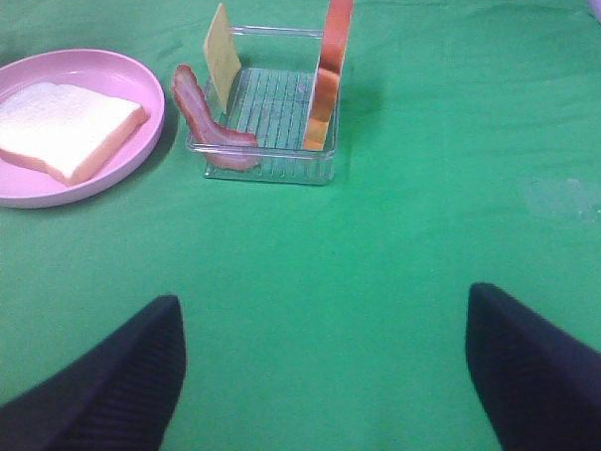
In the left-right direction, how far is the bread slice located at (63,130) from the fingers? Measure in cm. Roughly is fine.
23 centimetres to the left.
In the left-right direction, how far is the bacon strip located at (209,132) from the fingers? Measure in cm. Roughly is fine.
9 centimetres to the left.
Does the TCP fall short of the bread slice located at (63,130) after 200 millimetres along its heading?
Yep.
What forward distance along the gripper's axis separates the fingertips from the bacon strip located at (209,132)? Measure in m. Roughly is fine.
0.35 metres.
